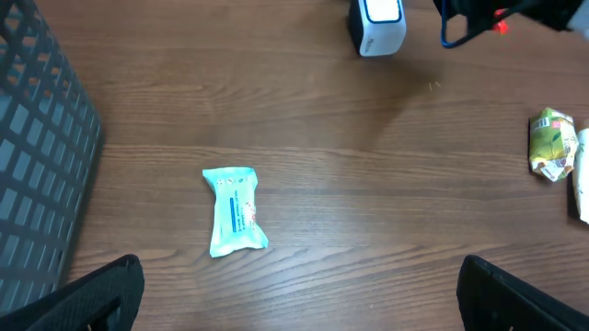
left/right shift for the teal wipes packet at (237, 233)	0.077m left
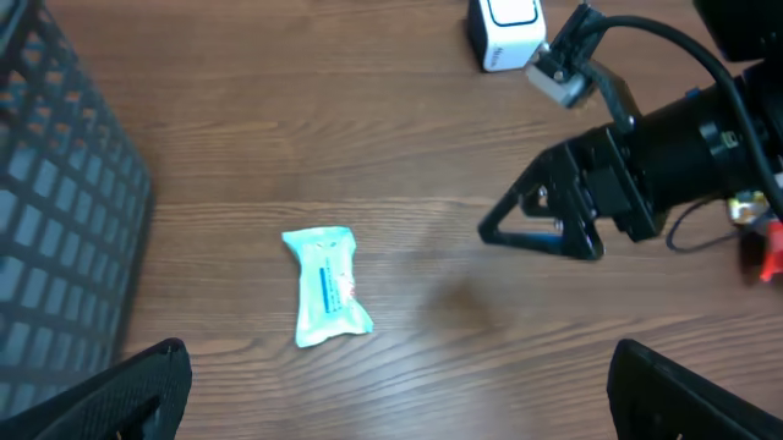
left/right shift for the teal wipes packet at (333, 315)	0.060m left
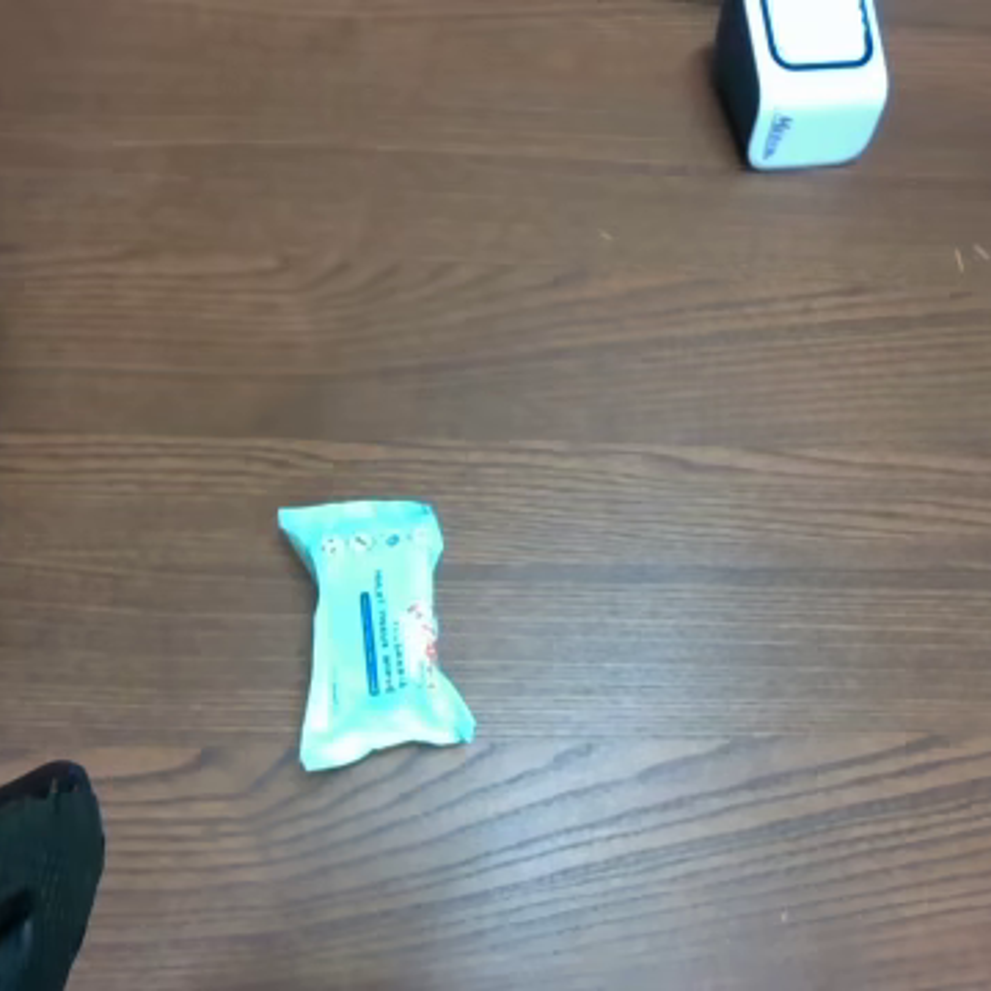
left/right shift for the teal wipes packet at (384, 703)	0.076m left
